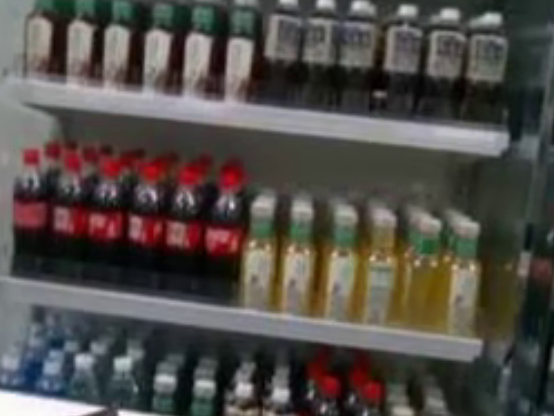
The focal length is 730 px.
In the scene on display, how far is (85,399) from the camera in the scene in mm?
1305

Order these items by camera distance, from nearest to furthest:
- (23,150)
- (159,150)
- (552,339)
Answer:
(552,339)
(23,150)
(159,150)

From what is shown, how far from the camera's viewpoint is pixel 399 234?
54.10 inches

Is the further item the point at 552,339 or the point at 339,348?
the point at 339,348

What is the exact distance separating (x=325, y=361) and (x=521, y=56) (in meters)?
0.659

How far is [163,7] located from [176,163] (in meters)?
0.321

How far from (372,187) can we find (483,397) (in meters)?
0.524

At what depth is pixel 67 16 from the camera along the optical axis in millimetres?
1305

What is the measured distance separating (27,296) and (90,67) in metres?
0.430

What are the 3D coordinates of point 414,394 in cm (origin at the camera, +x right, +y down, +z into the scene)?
(26.8, 36.7, 143.4)

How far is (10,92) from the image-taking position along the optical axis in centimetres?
128.7

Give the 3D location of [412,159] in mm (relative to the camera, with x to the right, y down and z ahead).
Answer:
(286, -103, 1585)

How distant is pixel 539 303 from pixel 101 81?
2.778 ft

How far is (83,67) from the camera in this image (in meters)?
1.308

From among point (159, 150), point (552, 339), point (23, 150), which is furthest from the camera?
point (159, 150)

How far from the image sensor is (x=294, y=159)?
1599 mm

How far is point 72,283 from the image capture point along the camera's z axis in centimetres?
129.9

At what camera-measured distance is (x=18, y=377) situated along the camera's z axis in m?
1.314

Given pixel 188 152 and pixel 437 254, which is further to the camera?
pixel 188 152

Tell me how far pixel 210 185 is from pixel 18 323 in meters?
0.539

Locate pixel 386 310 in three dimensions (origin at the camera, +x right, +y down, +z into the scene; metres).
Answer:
(0.192, 0.183, 1.309)

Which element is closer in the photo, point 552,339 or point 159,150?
point 552,339

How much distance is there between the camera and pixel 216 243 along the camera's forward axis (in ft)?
4.290
